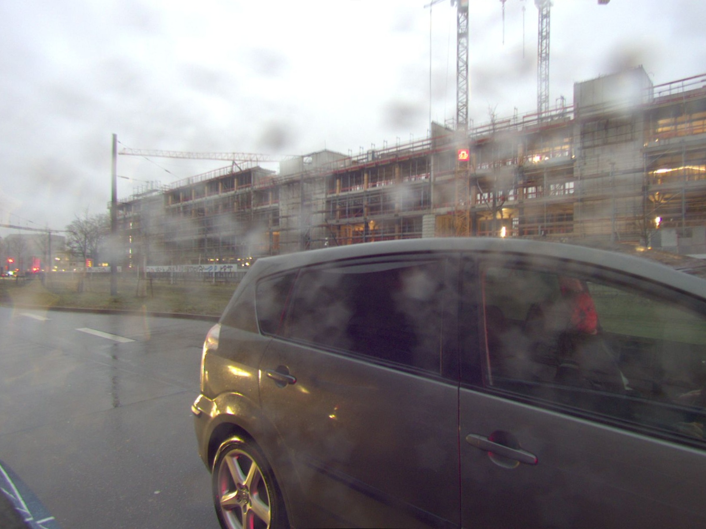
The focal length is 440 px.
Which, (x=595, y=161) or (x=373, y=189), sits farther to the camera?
(x=373, y=189)

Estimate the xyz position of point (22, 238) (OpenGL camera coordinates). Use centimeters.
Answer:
(-3286, 253, -4427)

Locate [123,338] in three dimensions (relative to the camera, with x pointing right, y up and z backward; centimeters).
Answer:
(-481, -152, -932)

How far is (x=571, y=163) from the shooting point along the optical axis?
42.4 metres

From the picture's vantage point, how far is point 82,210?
3052 cm

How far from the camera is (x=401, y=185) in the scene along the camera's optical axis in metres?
56.3

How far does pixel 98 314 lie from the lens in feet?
47.5

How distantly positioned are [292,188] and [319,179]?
22.9ft

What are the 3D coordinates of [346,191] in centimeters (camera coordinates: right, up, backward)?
(-102, 1110, -6922)

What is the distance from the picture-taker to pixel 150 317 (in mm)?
13439

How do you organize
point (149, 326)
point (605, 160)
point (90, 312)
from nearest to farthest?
1. point (149, 326)
2. point (90, 312)
3. point (605, 160)

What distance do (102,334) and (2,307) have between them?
38.0ft

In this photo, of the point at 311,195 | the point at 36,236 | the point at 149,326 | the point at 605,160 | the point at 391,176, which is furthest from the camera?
the point at 311,195

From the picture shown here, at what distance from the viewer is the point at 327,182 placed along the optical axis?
66.2 metres

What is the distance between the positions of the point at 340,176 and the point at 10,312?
51008 millimetres

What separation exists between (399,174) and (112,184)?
36794 mm

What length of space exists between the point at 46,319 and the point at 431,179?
45.6 metres

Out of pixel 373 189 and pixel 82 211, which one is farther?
pixel 373 189

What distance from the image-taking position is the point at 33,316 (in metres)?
14.2

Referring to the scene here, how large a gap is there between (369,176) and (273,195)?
2170cm

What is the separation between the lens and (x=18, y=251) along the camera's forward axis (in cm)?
4404

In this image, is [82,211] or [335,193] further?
[335,193]

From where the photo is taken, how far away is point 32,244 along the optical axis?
36.9m
